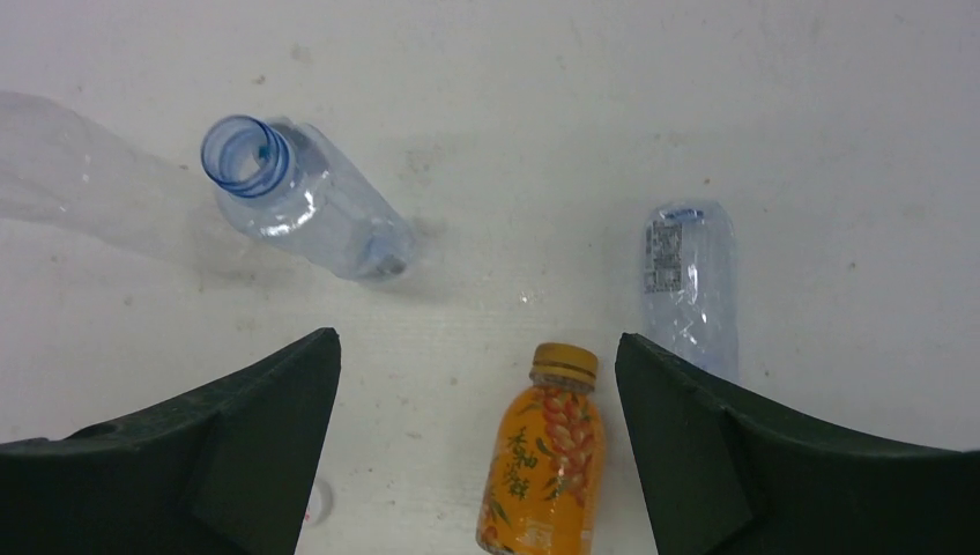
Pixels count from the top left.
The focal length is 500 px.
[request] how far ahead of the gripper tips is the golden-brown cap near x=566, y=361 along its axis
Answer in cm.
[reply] 7
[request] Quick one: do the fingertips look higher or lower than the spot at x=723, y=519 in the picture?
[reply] higher
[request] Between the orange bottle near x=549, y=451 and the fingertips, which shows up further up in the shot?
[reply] the fingertips
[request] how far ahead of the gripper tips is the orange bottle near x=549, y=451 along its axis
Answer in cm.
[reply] 2
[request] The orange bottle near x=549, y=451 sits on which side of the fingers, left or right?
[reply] right
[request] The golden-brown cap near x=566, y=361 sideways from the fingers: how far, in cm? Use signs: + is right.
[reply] 5
